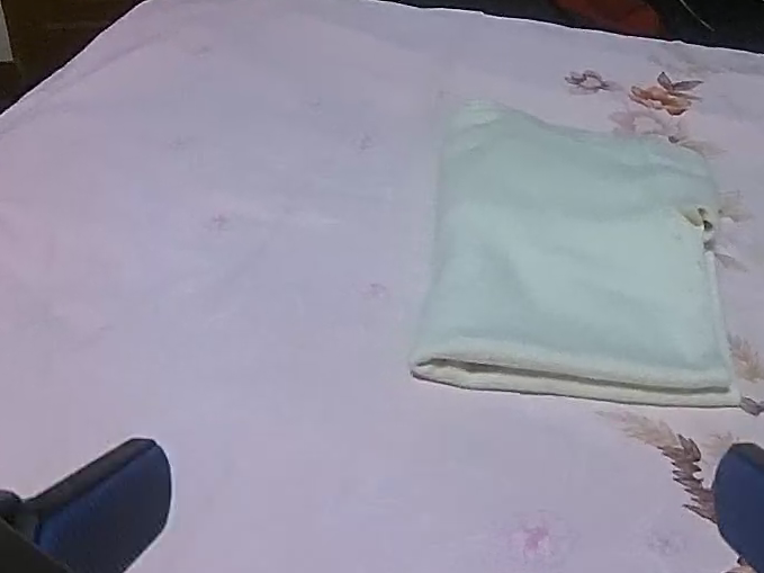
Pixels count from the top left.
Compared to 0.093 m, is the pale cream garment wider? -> Yep
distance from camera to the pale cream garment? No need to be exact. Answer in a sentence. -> From where the picture was taken, the pale cream garment is about 0.49 m away.
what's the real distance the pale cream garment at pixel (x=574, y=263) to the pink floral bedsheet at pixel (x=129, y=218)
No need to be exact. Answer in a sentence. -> The distance from the pale cream garment to the pink floral bedsheet is 0.30 m.
